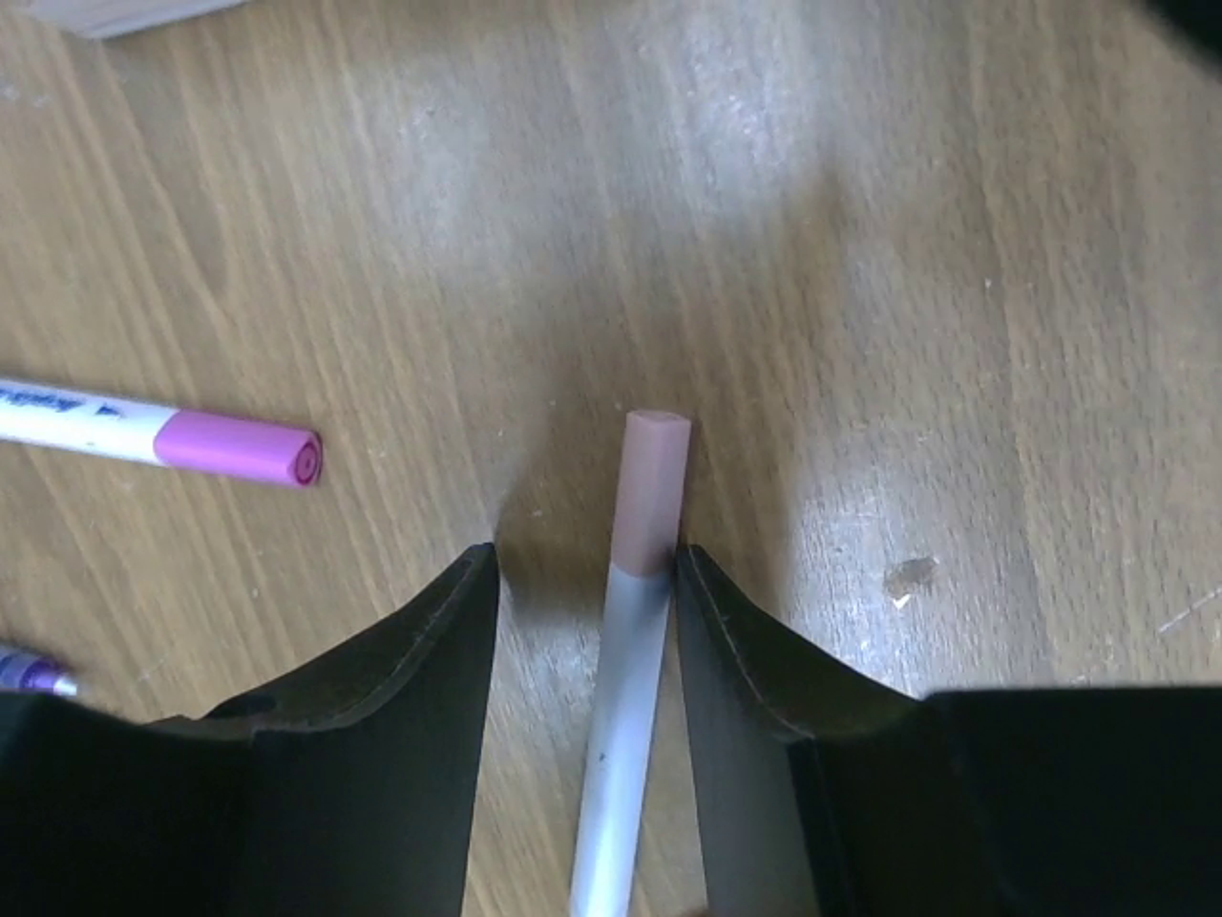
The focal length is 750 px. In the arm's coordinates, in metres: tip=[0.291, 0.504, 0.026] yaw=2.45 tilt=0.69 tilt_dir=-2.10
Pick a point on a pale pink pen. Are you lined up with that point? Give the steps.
Pale pink pen: at (652, 467)
Where the gripper would land if lowered straight down: (590, 551)
Error right in the image: about 0.013 m
Error up in the image: about 0.019 m
Image right, in the arm's axes = (cos(yaw), sin(yaw)) = (cos(2.45), sin(2.45)) = (-0.770, 0.638)
Image up, in the arm's axes = (-sin(yaw), cos(yaw)) = (-0.638, -0.770)
Move = error right * image right + error up * image up = 0.013 * (-0.770, 0.638) + 0.019 * (-0.638, -0.770) = (-0.022, -0.006) m
Target = tip + move = (0.291, 0.504) + (-0.022, -0.006) = (0.269, 0.498) m
Distance to move = sqrt((-0.022)^2 + (-0.006)^2) = 0.023 m
Lined up (within 0.02 m)? 0.023 >= 0.02, so no
